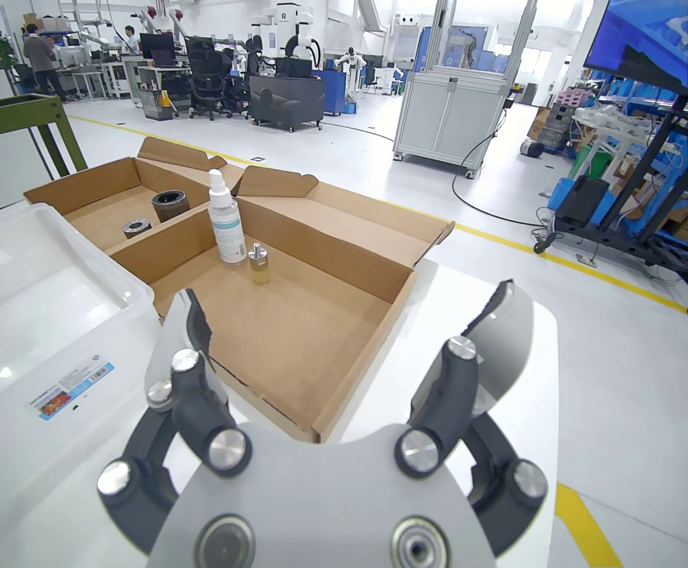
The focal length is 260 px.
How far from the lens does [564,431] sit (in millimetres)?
807

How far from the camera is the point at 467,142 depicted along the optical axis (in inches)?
97.89

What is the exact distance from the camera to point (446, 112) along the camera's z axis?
2.493m

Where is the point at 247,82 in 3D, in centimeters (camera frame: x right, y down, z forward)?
(-134.8, -298.6, 388.7)

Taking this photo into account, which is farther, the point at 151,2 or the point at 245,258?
the point at 151,2

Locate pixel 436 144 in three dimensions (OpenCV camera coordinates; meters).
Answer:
(1.078, -1.356, 2.646)

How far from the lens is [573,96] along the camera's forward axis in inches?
129.55

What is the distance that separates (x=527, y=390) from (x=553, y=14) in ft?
24.556

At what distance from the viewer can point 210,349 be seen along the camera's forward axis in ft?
0.965

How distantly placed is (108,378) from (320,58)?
4.774m

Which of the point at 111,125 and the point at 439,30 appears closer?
the point at 439,30

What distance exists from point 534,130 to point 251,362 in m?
5.525

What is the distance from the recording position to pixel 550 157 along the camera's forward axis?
11.928 feet

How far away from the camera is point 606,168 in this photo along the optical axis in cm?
160.6

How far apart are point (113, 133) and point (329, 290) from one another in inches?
171.22

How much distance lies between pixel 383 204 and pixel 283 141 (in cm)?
320.7

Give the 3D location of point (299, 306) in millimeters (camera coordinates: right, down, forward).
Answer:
(-48, 45, 349)

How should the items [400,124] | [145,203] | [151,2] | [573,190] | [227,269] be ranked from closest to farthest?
[227,269] < [145,203] < [573,190] < [400,124] < [151,2]

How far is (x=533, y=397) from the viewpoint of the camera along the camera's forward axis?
10.72 inches

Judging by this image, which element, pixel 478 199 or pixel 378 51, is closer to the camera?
pixel 478 199

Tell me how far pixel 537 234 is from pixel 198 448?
7.569 feet

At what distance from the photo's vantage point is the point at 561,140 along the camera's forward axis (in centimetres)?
362.6

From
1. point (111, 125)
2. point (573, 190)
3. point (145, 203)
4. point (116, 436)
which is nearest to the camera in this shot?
point (116, 436)
